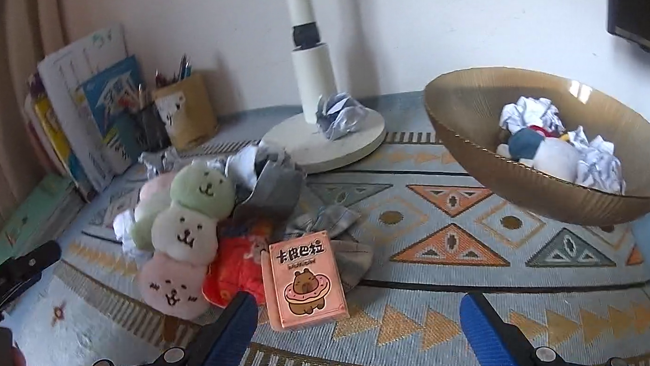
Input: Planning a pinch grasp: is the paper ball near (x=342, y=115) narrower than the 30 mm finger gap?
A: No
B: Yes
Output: A: No
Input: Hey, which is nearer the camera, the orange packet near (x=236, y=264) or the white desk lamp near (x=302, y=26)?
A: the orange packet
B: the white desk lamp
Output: A: the orange packet
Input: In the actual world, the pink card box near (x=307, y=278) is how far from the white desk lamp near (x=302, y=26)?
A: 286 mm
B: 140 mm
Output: A: 286 mm
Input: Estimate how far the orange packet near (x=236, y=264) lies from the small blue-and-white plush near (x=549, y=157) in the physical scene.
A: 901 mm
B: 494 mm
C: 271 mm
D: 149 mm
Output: C: 271 mm
